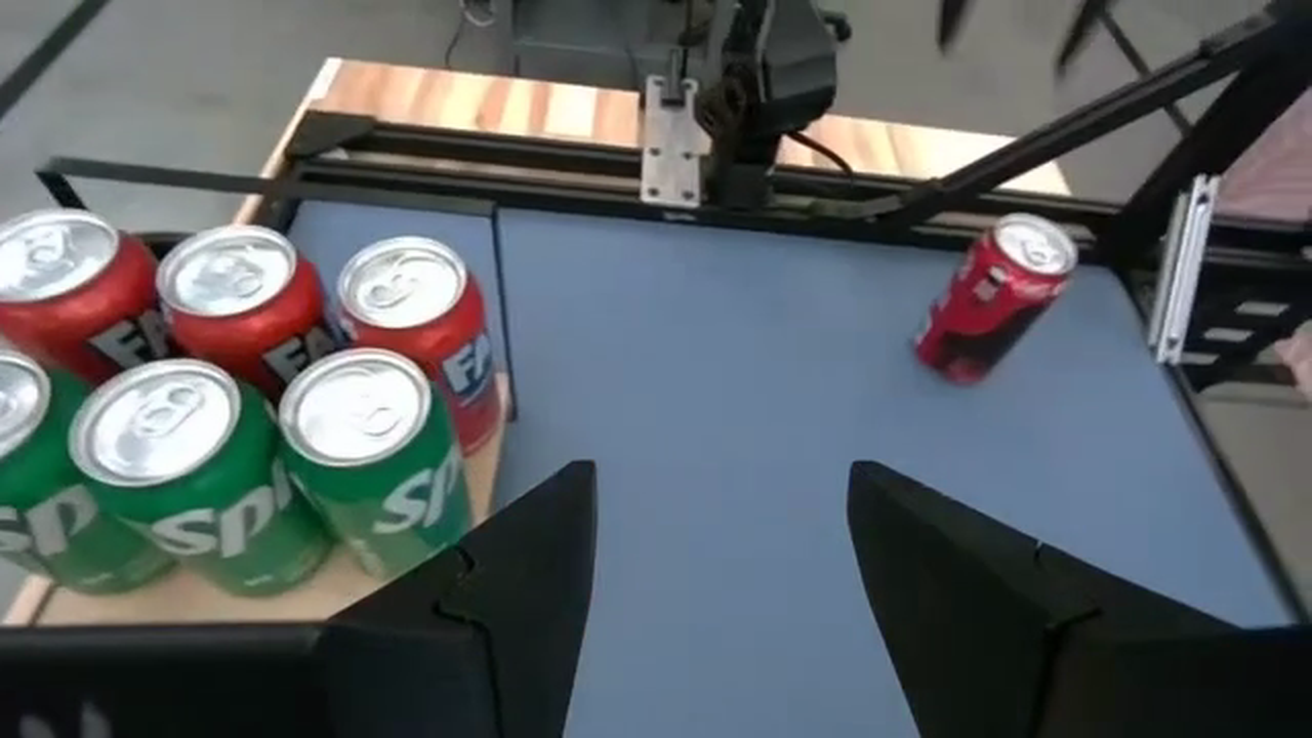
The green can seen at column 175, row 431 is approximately 0.069 meters in width.
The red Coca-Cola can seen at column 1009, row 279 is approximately 0.061 meters in width.
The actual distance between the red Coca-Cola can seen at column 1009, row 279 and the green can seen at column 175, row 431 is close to 0.457 meters.
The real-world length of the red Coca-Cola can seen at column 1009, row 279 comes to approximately 0.128 meters.
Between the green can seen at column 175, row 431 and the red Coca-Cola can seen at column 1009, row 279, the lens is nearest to the green can.
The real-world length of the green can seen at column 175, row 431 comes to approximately 0.125 meters.
